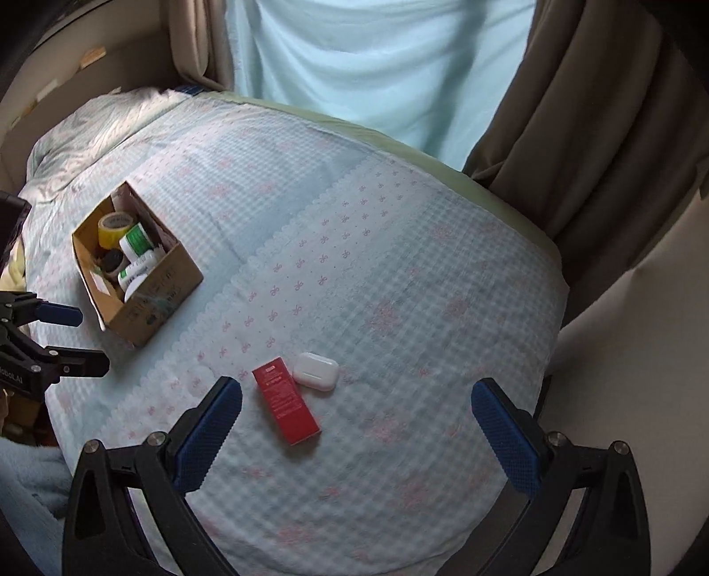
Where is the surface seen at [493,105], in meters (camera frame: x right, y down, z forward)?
(0.396, -0.562, 0.543)

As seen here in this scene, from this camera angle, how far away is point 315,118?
0.655m

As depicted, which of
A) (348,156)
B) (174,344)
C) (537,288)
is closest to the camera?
(174,344)

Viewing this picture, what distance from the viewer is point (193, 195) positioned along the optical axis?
48.9cm

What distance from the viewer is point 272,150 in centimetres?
56.8

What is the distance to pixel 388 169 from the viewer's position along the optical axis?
1.796ft

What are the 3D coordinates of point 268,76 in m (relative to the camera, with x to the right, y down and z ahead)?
(-0.389, -1.031, 0.865)

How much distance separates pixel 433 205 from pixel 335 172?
0.717 feet

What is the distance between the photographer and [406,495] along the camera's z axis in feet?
0.911

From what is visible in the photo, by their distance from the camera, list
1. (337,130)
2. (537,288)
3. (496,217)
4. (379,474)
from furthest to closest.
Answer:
1. (337,130)
2. (496,217)
3. (537,288)
4. (379,474)

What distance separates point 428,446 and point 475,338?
0.177 meters

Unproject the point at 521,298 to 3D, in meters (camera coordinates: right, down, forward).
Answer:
(0.302, -0.009, 0.427)

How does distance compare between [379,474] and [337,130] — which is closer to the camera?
[379,474]

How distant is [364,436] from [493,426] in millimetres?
258

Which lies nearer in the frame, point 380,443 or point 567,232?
point 380,443

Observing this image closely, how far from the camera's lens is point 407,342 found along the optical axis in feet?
1.240

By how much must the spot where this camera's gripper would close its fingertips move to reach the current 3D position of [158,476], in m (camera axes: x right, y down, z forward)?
(-0.055, 0.011, -0.081)

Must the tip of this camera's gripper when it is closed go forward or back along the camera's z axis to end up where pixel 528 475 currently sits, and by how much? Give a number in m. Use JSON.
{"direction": "back", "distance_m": 0.070}

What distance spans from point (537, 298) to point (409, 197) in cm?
32.3

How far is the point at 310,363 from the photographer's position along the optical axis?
0.341 m

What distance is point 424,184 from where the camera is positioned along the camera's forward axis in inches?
20.96

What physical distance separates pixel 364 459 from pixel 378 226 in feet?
1.232

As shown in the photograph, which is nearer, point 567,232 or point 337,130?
point 567,232

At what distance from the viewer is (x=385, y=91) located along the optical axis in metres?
0.700

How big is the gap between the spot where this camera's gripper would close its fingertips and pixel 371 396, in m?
0.228

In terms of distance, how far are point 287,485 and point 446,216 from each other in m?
0.525

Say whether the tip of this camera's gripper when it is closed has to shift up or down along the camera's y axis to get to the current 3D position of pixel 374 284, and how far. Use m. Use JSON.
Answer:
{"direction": "up", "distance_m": 0.066}
